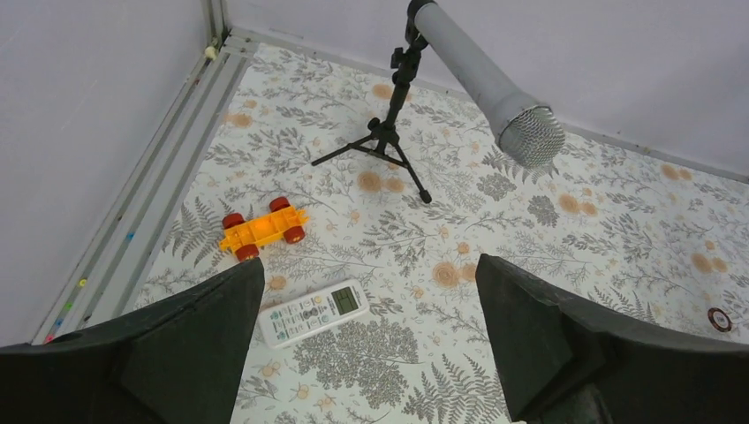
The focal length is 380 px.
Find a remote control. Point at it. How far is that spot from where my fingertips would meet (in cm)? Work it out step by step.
Where the fingertips would meet: at (370, 264), depth ≈ 14.9 cm
Remote control: at (313, 311), depth ≈ 45.8 cm
Ahead = object depth - fingertip depth = 45.8 - 14.9 = 30.9 cm
Right of the fingertips ≈ -7.3 cm
Down from the fingertips ≈ 9.6 cm
Total distance = √(ahead² + right² + down²) = √(30.9² + (-7.3)² + 9.6²) = 33.2 cm
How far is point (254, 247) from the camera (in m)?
0.476
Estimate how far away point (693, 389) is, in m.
0.052
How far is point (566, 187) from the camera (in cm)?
68.2
